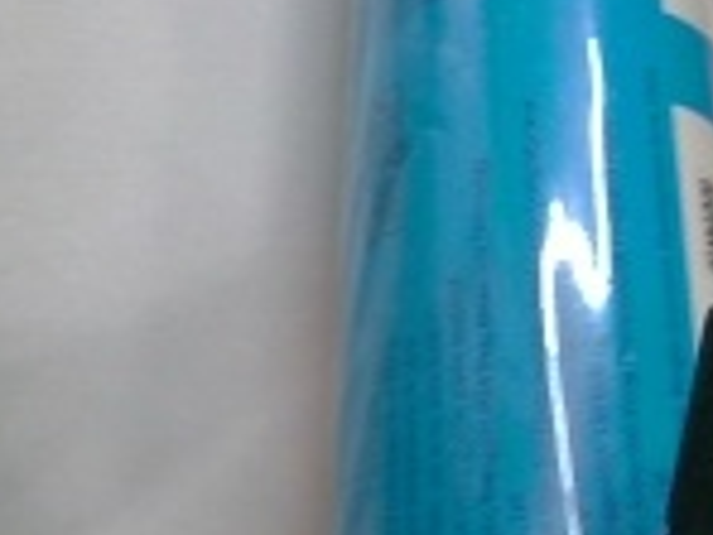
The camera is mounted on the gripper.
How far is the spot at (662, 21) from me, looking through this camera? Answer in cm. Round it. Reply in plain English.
The spot at (662, 21) lies at roughly 16 cm from the camera.
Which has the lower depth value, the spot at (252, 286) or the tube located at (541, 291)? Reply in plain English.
Weighing the spot at (252, 286) against the tube located at (541, 291) for camera distance, the nearer is the tube located at (541, 291).
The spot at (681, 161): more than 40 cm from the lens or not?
No
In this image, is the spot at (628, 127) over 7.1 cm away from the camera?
Yes
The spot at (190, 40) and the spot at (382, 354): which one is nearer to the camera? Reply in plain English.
Between the spot at (190, 40) and the spot at (382, 354), the one closer to the camera is the spot at (382, 354).
